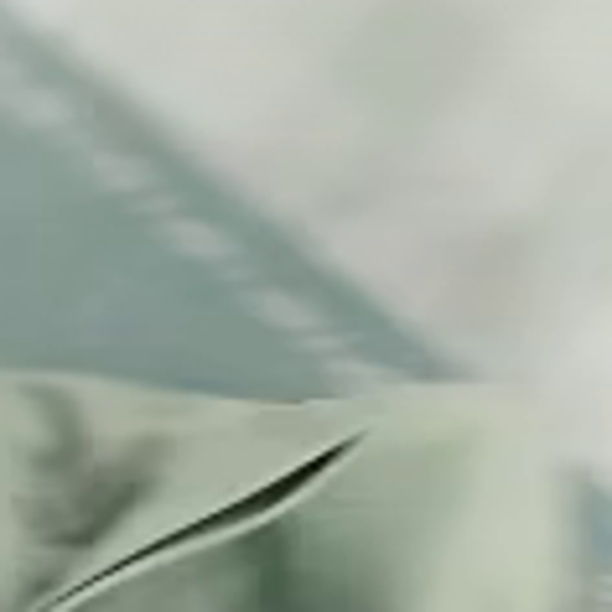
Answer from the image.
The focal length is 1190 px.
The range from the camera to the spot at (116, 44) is 15 inches.
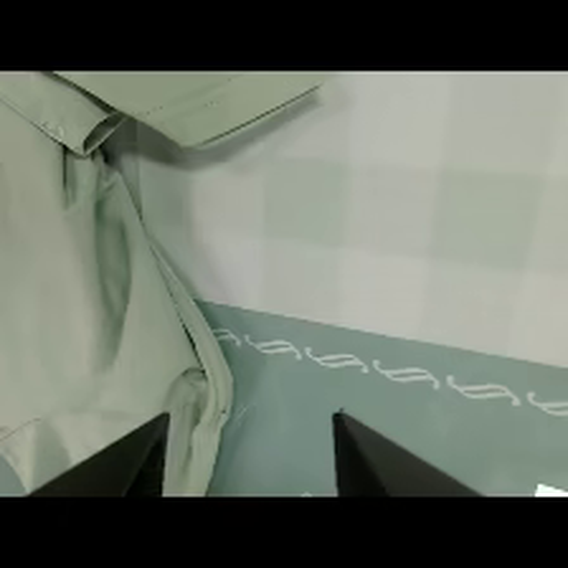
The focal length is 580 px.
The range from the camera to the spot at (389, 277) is 11 inches.
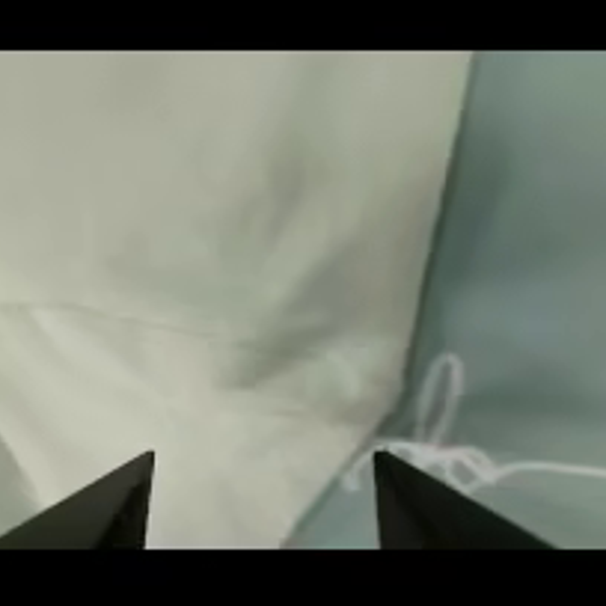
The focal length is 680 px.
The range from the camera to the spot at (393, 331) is 6 inches.
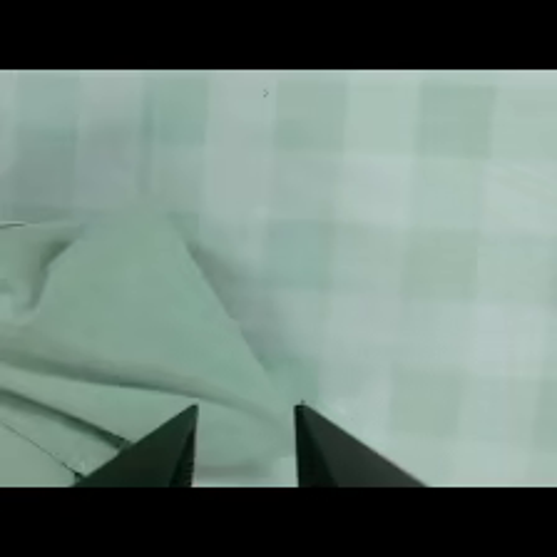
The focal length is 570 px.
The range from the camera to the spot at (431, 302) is 13 inches.
